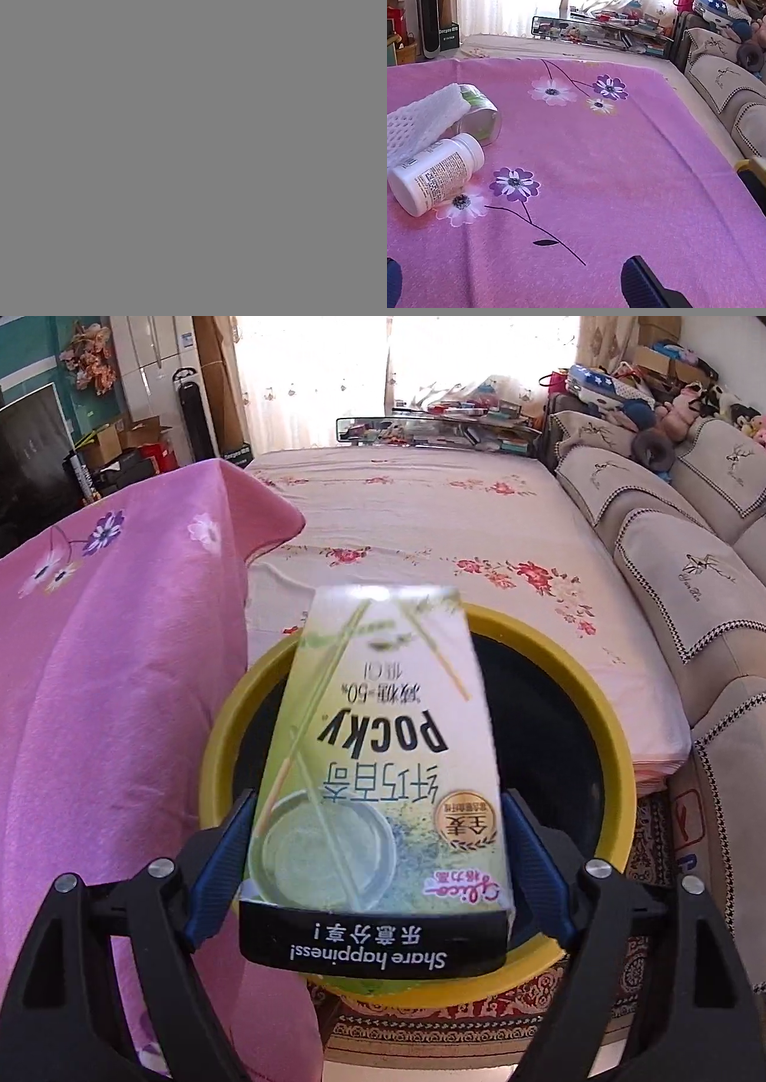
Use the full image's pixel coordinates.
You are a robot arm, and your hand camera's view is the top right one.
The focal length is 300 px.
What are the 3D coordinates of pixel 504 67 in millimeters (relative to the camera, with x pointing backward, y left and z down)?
(-438, 107, -137)

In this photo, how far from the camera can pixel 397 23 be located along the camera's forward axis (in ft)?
5.734

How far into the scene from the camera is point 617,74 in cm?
49.8

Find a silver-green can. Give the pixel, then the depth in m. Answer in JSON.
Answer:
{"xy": [482, 117], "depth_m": 0.293}

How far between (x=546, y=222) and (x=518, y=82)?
0.257 metres

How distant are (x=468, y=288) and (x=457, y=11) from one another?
111.45 inches

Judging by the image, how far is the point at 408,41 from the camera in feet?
6.278

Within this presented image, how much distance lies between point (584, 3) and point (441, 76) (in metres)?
2.637

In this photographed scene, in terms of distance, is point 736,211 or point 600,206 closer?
point 600,206

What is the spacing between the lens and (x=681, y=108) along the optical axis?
470mm

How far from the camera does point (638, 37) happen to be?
2.482m

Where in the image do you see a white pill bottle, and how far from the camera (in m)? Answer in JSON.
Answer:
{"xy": [436, 175], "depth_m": 0.217}

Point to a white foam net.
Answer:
(410,136)

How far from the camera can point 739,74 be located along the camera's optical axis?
1.692 m

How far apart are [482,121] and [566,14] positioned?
2647 millimetres

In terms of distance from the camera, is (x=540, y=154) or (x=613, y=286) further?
(x=540, y=154)

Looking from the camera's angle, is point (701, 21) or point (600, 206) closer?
point (600, 206)

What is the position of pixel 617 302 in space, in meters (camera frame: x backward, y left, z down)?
(-0.205, -0.036, 0.111)

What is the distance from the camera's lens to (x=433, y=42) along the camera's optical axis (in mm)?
2090

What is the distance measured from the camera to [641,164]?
344 millimetres
